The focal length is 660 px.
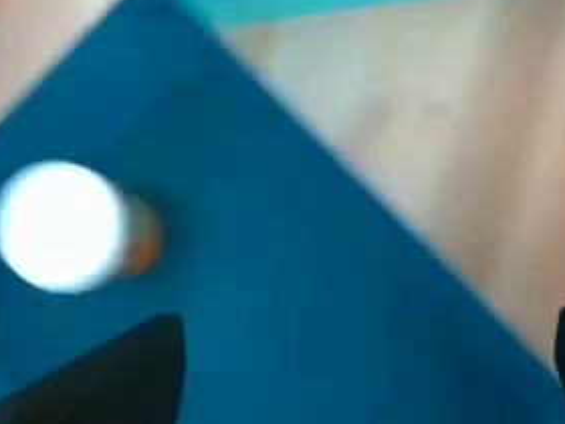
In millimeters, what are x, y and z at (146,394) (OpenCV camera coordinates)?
(-18, 25, 89)

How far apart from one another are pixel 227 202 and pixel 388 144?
80mm

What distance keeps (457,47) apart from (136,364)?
10.22 inches

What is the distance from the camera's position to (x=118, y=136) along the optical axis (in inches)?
12.24

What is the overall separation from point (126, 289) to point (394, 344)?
0.412ft

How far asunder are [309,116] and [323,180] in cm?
3.1

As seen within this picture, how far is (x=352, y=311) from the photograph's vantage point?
297 mm

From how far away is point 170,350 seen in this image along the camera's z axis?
9.8 centimetres

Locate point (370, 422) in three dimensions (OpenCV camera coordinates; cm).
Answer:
(4.0, 9.5, 29.2)

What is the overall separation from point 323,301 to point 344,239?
1.18 inches

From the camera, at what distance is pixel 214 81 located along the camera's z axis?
0.311 m

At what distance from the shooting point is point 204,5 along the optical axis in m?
0.271

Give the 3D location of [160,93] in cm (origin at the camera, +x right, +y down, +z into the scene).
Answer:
(-5.7, -5.6, 31.1)

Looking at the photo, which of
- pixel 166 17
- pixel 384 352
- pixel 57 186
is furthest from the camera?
pixel 384 352

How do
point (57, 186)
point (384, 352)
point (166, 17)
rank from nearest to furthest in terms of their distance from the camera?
point (57, 186), point (166, 17), point (384, 352)

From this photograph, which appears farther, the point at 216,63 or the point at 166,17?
the point at 216,63

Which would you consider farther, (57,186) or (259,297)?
(259,297)

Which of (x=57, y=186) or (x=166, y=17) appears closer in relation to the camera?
(x=57, y=186)

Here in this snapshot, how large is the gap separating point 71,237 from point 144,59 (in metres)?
0.093

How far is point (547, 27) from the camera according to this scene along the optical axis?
0.302 meters

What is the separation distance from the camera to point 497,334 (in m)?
0.279

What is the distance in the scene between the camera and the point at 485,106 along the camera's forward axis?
0.301 metres

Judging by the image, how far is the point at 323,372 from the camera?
0.295m
